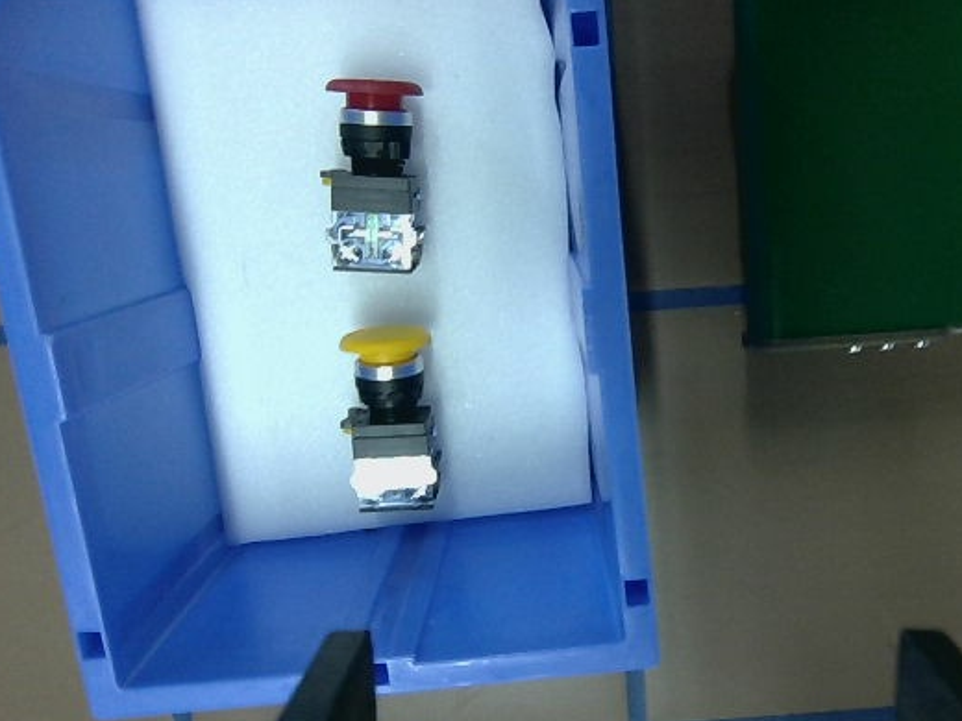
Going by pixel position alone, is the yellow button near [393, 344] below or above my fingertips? above
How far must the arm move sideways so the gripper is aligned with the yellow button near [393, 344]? left by 9.1 cm
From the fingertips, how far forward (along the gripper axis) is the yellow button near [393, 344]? 20.4 cm
